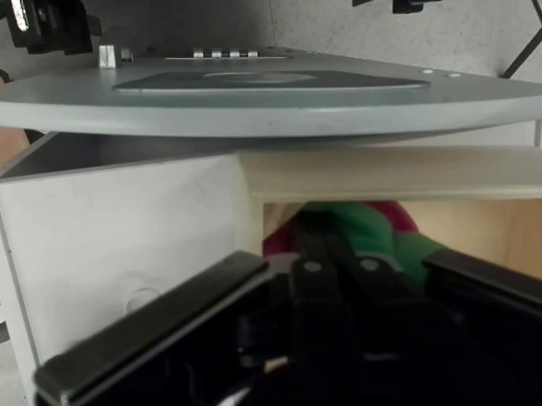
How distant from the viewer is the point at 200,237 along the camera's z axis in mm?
225

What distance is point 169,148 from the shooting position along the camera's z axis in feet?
0.758

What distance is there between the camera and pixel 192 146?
227 mm

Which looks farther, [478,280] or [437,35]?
[437,35]

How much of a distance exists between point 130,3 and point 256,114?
89.7cm

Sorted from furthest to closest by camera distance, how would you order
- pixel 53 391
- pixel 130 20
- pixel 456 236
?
1. pixel 130 20
2. pixel 456 236
3. pixel 53 391

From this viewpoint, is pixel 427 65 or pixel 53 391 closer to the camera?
pixel 53 391

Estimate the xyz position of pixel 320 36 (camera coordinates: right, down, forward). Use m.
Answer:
(0.095, -0.326, 0.981)

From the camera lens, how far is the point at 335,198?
0.527ft

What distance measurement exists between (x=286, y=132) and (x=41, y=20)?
19.8cm

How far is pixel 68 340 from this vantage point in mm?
232

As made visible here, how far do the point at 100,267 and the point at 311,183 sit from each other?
0.372ft

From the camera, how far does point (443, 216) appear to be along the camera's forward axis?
0.233 m

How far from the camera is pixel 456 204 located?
0.758 ft

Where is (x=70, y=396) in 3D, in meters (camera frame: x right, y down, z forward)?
(-0.034, 0.033, 0.082)

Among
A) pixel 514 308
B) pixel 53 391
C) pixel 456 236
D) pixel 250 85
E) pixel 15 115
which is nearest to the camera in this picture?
pixel 53 391

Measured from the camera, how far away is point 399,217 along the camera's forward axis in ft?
0.580

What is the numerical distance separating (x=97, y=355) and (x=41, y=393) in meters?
0.012

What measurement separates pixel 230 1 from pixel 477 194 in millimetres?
886

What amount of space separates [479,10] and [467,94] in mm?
925

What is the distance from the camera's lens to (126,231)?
0.220 m

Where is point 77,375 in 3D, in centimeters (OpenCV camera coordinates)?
(-3.5, 3.1, 8.7)
